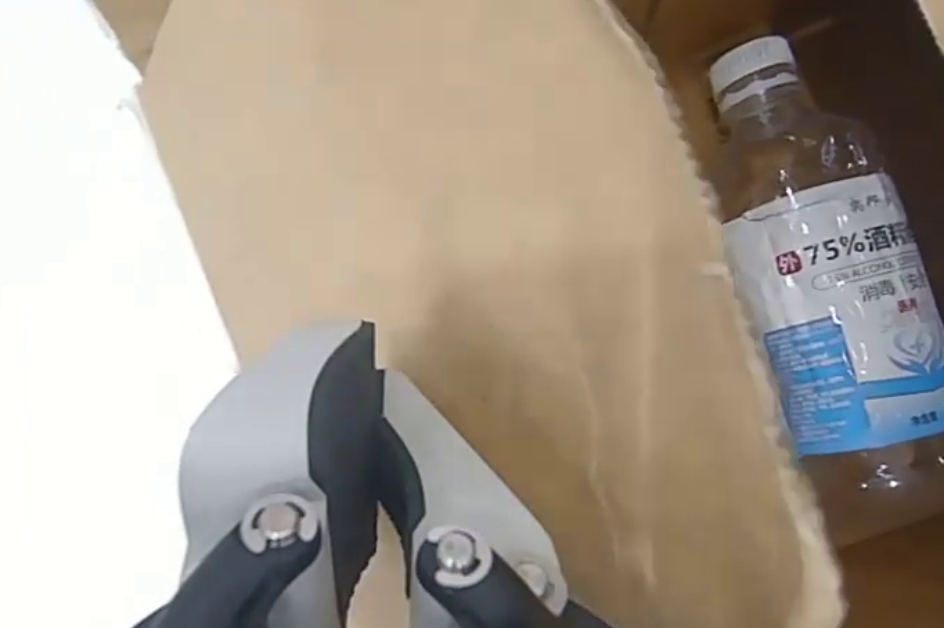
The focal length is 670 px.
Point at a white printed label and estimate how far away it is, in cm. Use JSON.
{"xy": [827, 264], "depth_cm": 22.4}
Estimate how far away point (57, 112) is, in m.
0.372
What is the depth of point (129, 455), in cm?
36.0
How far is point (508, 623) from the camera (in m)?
0.084
